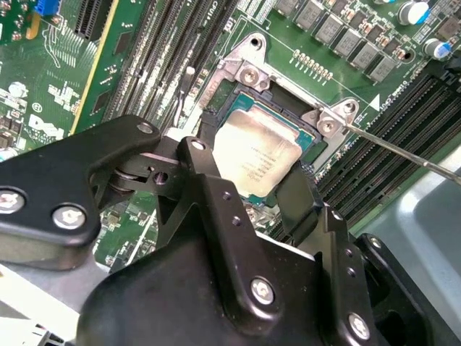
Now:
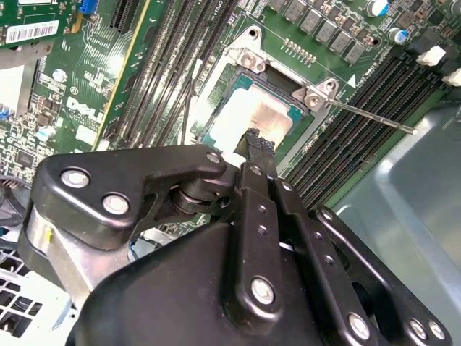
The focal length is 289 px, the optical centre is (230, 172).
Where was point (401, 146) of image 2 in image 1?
[430, 178]
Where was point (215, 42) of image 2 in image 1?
[208, 53]
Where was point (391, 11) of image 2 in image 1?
[430, 18]
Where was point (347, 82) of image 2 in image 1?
[370, 104]
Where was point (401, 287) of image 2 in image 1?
on the gripper
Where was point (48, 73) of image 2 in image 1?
[4, 86]
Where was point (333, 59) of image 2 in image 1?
[354, 76]
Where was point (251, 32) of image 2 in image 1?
[253, 41]
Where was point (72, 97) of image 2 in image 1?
[35, 115]
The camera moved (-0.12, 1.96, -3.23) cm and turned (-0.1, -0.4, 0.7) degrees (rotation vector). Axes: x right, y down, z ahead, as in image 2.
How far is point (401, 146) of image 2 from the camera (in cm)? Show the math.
Match in image 1: (430, 178)
Lens distortion: small
Corrected for the turn = (430, 178) rotated by (0.1, 0.4, -0.7) degrees = (433, 175)
Shift in x = 433 - 401 = 32 px
Pixels from centre = 433 - 230 = 203 px
Depth = (focal length × move right - pixels from centre × move ahead) / shift = (289 × (-0.12) - 203 × (-3.23)) / 32 = (-34.68 - (-655.69)) / 32 = 621.01 / 32 = 19.4 cm
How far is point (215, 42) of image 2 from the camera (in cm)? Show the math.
Match in image 1: (208, 53)
Lens distortion: small
Corrected for the turn = (208, 53) rotated by (0.1, 0.4, -0.7) degrees = (209, 53)
Shift in y = 53 - 42 = 11 px
Pixels from centre = 53 - 172 = -119 px
Depth = (focal length × move down - pixels from centre × move ahead) / shift = (289 × 1.96 - (-119) × (-3.23)) / 11 = (566.44 - 384.37) / 11 = 182.07 / 11 = 16.6 cm
